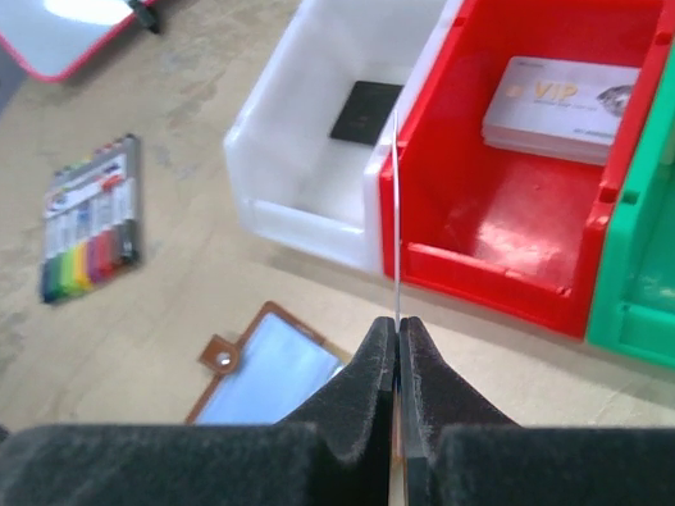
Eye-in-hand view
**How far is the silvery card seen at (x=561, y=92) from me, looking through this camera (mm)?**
330 mm.

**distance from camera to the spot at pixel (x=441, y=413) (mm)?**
81 mm.

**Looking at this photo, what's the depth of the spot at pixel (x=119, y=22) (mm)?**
598 mm.

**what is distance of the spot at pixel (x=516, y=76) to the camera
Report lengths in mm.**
351 mm.

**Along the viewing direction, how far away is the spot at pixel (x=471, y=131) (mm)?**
348 mm.

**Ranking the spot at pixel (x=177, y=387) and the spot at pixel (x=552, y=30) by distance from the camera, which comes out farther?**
The spot at pixel (x=177, y=387).

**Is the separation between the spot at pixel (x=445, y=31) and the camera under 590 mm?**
Yes.

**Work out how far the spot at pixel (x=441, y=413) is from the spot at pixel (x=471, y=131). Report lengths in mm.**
294 mm.

